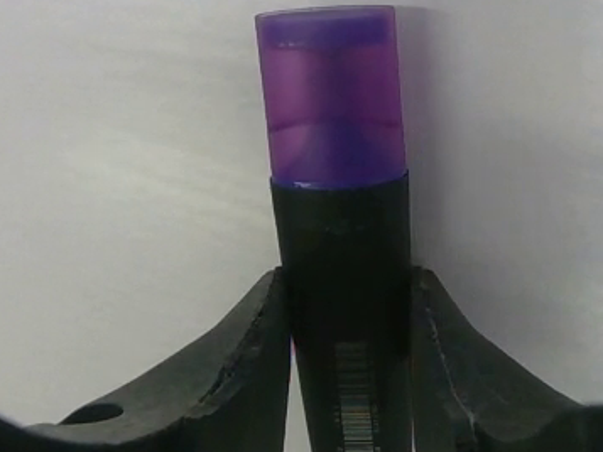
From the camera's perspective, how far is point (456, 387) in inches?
3.22

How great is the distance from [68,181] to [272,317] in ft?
0.266

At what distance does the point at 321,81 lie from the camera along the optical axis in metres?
0.117

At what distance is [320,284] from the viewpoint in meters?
0.134

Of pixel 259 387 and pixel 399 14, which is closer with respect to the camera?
pixel 259 387

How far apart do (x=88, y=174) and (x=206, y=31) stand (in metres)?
0.049

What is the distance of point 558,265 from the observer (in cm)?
13.9

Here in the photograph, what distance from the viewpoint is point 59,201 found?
176mm

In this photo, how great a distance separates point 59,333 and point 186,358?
0.108m

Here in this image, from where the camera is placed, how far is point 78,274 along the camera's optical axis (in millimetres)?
183

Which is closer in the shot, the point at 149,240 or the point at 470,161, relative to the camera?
the point at 470,161

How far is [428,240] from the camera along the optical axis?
0.147 m

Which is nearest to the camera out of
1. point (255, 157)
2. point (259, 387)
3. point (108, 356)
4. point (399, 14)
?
point (259, 387)

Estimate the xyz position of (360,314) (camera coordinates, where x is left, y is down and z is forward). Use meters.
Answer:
(-0.012, 0.018, 0.135)

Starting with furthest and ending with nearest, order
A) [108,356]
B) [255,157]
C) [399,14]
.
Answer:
[108,356], [255,157], [399,14]

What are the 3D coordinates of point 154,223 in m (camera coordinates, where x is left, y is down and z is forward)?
(0.036, -0.001, 0.169)

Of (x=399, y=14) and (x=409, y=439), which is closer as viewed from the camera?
(x=399, y=14)

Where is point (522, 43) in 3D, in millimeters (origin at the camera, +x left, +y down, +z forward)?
(-43, -36, 125)

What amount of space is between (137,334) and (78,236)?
0.030 m

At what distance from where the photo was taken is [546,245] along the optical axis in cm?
13.8

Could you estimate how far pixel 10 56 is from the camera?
165mm

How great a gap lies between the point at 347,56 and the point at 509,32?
35mm

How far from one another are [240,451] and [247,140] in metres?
0.085
